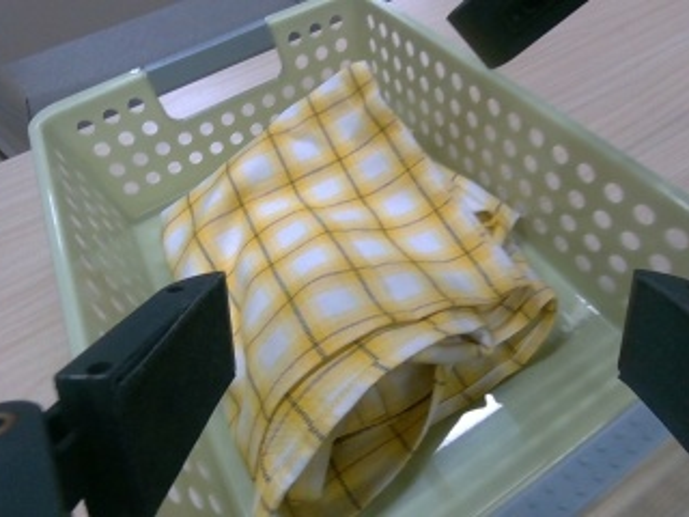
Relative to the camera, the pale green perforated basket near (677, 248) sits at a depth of 16.3 cm.
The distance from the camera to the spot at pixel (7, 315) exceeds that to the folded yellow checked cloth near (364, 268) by 9.9 cm.
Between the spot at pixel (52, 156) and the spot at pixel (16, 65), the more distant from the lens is the spot at pixel (16, 65).
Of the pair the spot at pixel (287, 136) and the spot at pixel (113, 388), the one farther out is the spot at pixel (287, 136).
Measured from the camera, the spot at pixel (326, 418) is 15.2 cm away.
